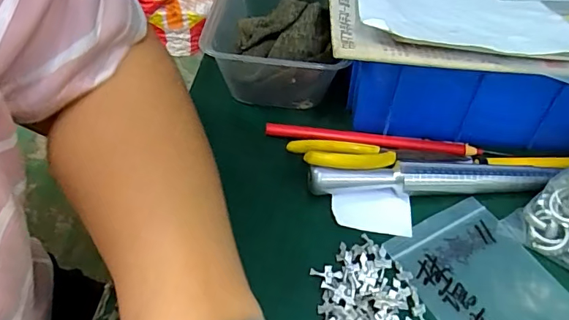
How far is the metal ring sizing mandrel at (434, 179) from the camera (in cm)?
30.8
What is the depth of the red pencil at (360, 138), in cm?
33.8
